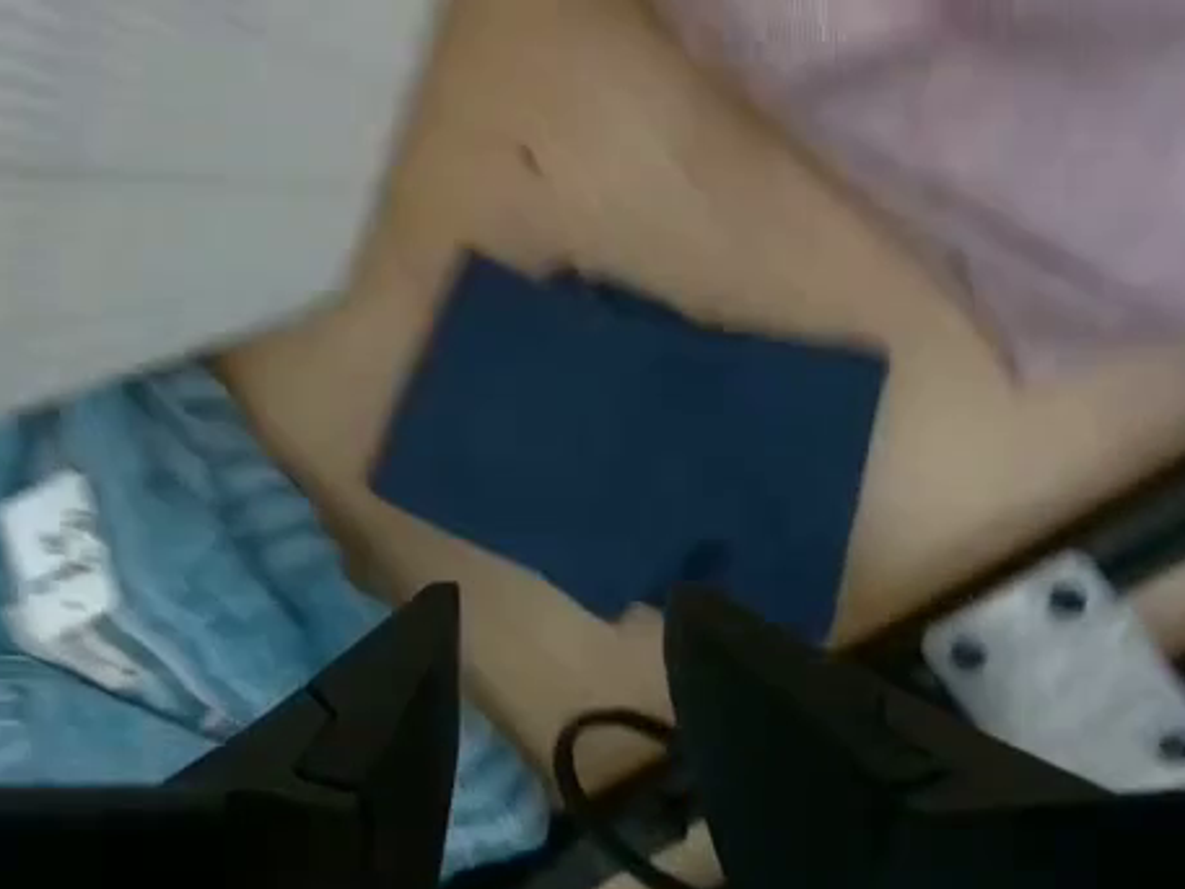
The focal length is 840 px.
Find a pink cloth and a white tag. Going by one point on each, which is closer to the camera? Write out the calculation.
Pink cloth: pixel (1072, 130), depth ≈ 20.1 cm
White tag: pixel (45, 519), depth ≈ 28.3 cm
Compare the depths: 20.1 < 28.3
Answer: pink cloth
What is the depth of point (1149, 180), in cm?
20.0
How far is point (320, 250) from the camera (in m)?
0.258
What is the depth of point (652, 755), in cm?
29.9
